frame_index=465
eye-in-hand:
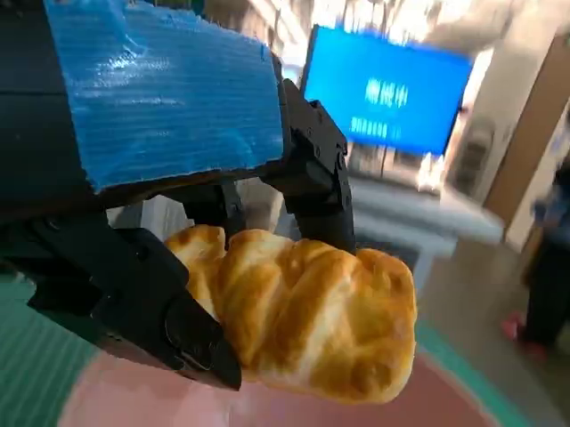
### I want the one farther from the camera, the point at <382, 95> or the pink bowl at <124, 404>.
The point at <382, 95>

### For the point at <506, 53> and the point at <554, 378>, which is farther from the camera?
The point at <506, 53>

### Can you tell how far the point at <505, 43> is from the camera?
3.80 meters

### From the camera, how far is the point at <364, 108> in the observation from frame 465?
1.19 meters

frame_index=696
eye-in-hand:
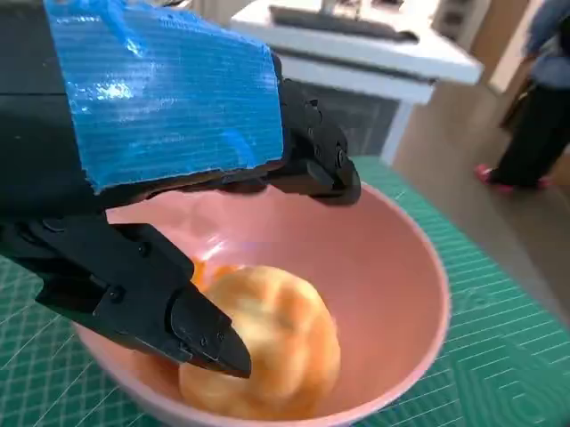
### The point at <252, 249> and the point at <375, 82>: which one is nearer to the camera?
The point at <252, 249>

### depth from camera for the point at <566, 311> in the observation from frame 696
1.43 meters

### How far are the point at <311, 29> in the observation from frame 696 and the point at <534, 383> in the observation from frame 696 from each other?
1.08 meters

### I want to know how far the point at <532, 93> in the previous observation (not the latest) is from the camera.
3.83 meters

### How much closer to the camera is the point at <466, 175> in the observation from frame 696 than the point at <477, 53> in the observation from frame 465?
1.63 meters

